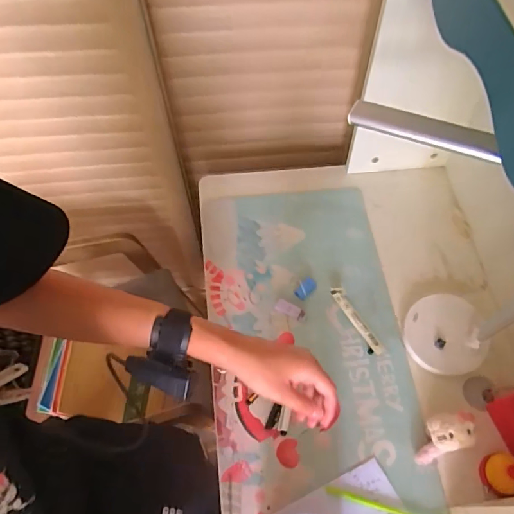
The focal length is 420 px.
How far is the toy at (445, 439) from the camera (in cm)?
63.4
